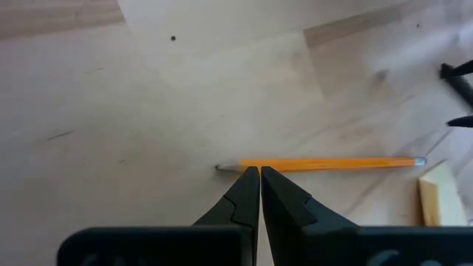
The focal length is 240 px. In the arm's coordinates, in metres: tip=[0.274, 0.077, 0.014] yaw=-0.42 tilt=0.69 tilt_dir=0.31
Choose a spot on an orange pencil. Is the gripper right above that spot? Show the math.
Orange pencil: at (321, 163)
Spot straight below the gripper: (246, 175)
Gap right in the picture ≈ 0.053 m
Gap up in the picture ≈ 0.004 m
Picture right, in the arm's axes = (cos(yaw), sin(yaw)) = (cos(-0.42), sin(-0.42)) = (0.913, -0.408)
Picture up, in the arm's axes = (-sin(yaw), cos(yaw)) = (0.408, 0.913)
Move = gap right * picture right + gap up * picture up = 0.053 * (0.913, -0.408) + 0.004 * (0.408, 0.913) = (0.050, -0.018) m
Goal = tip + move = (0.274, 0.077) + (0.050, -0.018) = (0.324, 0.059) m
Distance to move = sqrt(0.050^2 + (-0.018)^2) = 0.053 m
Lined up (within 0.02 m)? 0.053 >= 0.02, so no
